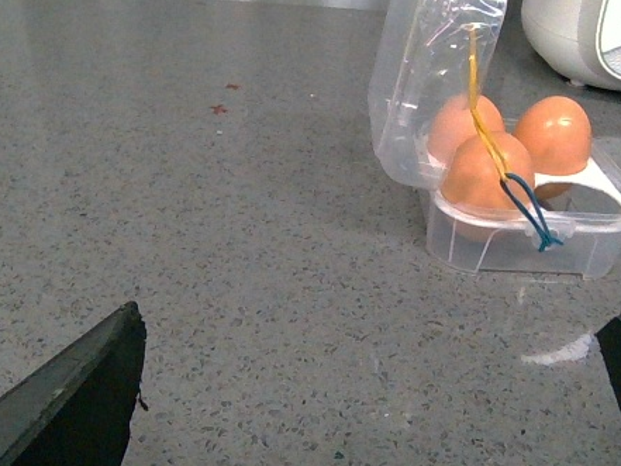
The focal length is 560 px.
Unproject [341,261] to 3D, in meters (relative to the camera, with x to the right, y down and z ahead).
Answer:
(0.015, 0.013, 0.273)

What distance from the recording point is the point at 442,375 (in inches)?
8.57

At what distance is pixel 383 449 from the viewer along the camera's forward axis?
0.627 feet

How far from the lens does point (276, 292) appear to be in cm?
25.2

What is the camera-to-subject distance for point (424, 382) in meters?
0.215

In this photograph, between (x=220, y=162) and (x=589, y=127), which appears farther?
(x=220, y=162)

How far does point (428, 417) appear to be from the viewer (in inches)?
7.95

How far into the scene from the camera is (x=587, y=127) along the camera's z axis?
0.948ft

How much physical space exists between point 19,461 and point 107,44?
538 mm

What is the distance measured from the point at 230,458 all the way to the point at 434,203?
14.3 cm

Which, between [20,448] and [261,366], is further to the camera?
[261,366]

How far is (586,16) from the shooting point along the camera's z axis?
434 mm

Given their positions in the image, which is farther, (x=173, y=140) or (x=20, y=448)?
(x=173, y=140)

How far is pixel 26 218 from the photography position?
0.291m

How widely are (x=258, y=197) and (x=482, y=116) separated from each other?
0.419ft

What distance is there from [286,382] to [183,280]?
0.074 m

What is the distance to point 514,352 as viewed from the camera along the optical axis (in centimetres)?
22.9

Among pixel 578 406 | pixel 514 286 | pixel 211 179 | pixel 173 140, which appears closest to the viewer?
pixel 578 406

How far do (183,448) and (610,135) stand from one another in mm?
377

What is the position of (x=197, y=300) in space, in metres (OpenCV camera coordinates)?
(-0.049, 0.029, 0.247)

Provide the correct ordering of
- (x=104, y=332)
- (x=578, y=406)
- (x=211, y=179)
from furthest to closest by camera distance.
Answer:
(x=211, y=179) → (x=578, y=406) → (x=104, y=332)

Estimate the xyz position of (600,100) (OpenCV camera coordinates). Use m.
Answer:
(0.249, -0.114, 0.470)
